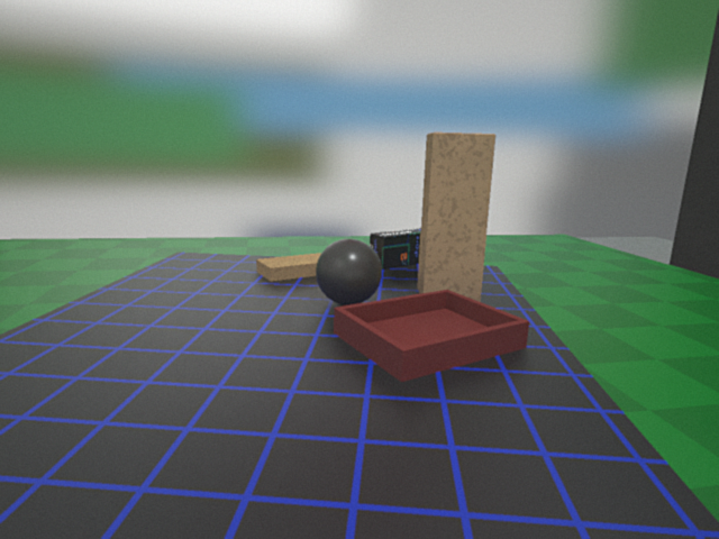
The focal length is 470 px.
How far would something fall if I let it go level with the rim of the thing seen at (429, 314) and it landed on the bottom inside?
0.011 m
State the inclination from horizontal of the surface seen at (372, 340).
89°
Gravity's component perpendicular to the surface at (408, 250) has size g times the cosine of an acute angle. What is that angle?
90°
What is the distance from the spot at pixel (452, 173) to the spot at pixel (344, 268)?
0.091 m
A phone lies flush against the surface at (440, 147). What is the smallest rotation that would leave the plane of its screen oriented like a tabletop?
90°
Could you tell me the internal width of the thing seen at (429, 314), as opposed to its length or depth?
0.056 m
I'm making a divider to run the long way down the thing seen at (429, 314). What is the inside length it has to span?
0.073 m
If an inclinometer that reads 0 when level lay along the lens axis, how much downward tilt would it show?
14°
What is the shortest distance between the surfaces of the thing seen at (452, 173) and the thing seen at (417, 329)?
0.019 m
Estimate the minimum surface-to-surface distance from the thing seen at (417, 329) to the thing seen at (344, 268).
0.020 m
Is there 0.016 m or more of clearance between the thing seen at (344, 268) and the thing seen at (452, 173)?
yep
